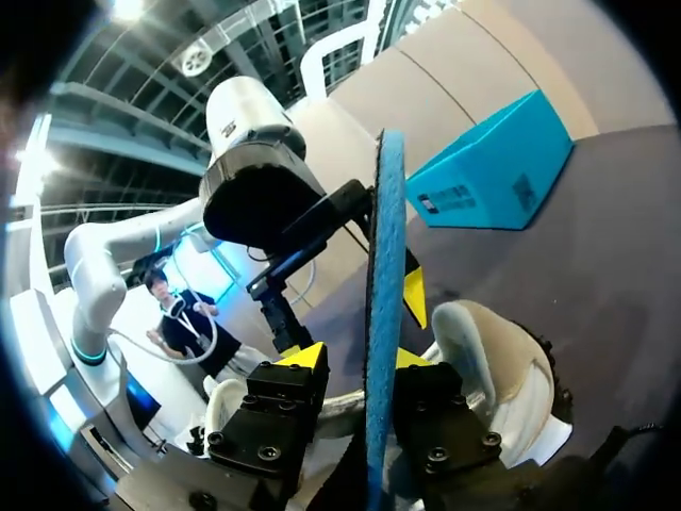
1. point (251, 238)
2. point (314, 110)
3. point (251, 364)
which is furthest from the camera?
point (314, 110)

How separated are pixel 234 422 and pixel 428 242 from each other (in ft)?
1.71

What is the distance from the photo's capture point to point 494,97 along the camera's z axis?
1189 millimetres

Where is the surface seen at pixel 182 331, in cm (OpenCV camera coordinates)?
(-128.1, 51.5, 123.6)

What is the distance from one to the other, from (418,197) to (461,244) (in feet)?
0.60

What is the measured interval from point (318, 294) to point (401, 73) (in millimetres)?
2023

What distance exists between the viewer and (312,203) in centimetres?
16.0

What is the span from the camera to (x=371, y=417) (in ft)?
0.20

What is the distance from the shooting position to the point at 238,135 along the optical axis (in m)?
0.16

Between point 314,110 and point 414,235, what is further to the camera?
point 314,110

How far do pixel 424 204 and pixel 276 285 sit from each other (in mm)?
436

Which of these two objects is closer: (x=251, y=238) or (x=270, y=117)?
(x=251, y=238)

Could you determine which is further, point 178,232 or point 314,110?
point 314,110

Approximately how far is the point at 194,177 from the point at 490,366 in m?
6.38

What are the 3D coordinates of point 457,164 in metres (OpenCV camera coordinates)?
(0.153, -0.147, 0.291)

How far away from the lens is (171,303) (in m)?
1.21

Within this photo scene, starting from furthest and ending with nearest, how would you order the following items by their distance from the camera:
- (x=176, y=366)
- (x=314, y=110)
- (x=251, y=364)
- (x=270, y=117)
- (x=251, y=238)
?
(x=176, y=366) → (x=314, y=110) → (x=251, y=364) → (x=270, y=117) → (x=251, y=238)

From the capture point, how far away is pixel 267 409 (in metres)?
0.07

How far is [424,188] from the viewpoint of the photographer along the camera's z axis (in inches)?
17.73

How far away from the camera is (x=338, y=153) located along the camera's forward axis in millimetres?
1553

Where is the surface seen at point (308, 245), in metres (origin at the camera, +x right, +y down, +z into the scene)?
(-0.037, -0.013, 0.172)

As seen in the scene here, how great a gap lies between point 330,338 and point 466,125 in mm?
1872

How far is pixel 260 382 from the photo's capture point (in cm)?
7.4
